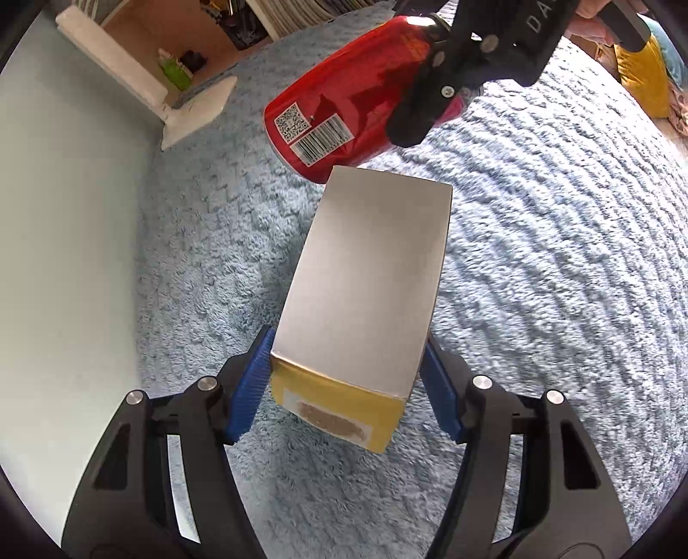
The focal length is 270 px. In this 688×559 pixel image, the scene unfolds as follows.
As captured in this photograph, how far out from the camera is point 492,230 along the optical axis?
0.429ft

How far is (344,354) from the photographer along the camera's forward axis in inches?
3.42

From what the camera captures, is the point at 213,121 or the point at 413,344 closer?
the point at 413,344

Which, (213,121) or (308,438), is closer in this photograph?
(308,438)

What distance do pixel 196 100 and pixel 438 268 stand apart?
1.354 feet

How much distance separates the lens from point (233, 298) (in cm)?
16.8

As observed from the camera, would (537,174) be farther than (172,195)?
No

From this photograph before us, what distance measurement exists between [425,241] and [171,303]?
0.662 ft

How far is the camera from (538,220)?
12.3cm

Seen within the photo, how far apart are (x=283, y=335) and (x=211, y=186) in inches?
7.12

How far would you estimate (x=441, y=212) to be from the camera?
94mm

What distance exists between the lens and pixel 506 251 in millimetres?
125

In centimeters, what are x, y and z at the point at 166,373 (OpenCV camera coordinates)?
(-14.4, 8.2, 17.0)

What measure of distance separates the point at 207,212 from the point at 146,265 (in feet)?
0.313

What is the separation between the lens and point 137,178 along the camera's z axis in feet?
0.882

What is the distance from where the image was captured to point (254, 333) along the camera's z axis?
0.156 metres

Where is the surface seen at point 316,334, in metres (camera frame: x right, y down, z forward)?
(-0.009, 0.022, 0.092)

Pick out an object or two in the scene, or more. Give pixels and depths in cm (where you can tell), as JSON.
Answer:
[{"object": "pale wall", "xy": [64, 258]}, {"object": "can", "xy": [344, 108]}, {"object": "shaggy blue carpet", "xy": [537, 258], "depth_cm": 11.8}, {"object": "yellow cushion", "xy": [644, 78]}]
